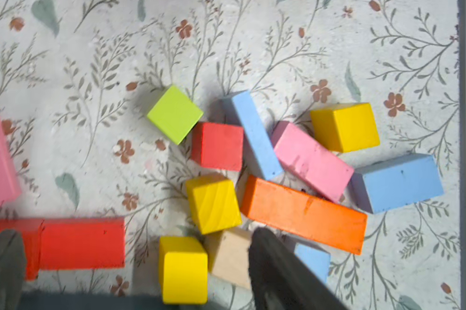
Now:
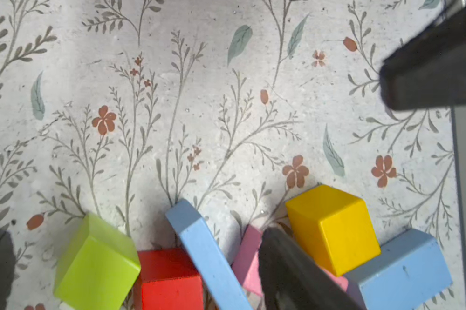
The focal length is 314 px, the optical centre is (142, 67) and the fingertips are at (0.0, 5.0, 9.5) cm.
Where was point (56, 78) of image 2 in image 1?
out of view
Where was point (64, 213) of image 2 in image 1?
[150, 85]
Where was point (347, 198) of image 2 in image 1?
[358, 104]
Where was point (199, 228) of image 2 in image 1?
[244, 101]
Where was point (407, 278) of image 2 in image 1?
[404, 179]
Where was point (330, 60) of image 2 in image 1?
[356, 15]
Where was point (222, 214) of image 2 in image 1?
[260, 109]
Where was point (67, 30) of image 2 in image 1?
out of view
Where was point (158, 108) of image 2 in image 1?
[222, 28]
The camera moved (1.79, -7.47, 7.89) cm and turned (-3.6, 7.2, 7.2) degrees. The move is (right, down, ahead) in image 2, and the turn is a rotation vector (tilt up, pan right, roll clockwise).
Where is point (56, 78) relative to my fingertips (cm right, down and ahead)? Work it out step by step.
Same point in image 1: out of view, so can't triangulate
Depth ≈ 17.0 cm
Right of the camera = (x - centre x) × depth / focal length = (56 - 142) × 17.0 / 314 = -4.7 cm
Down from the camera = (y - centre y) × depth / focal length = (78 - 67) × 17.0 / 314 = 0.6 cm
From the fingertips = (right, down, depth) - fingertips = (-4.7, 0.6, 17.0) - (0.0, 5.0, 9.5) = (-4.7, -4.4, 7.5) cm
Between the fingers? no
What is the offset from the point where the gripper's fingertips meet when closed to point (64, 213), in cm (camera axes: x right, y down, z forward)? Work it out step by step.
Same point in image 1: (150, 85)
Lens distortion: small
Corrected for the turn = (150, 85) rotated by (3.6, -7.2, -7.2) degrees = (112, 67)
Parallax in y = 67 - 213 = -146 px
Pixels from centre = 67 - 67 = 0 px
Depth = (focal length × move down - pixels from centre × move ahead) / parallax = (314 × (-7.47) - 0 × 7.89) / (-146) = (-2345.58 - 0) / (-146) = -2345.58 / (-146) = 16.1 cm
Right of the camera ≈ -4.0 cm
Down from the camera ≈ 7.0 cm
From the fingertips = (right, down, depth) - fingertips = (-4.0, 7.0, 16.1) - (0.0, 5.0, 9.5) = (-4.0, 2.0, 6.6) cm
Between the fingers? no
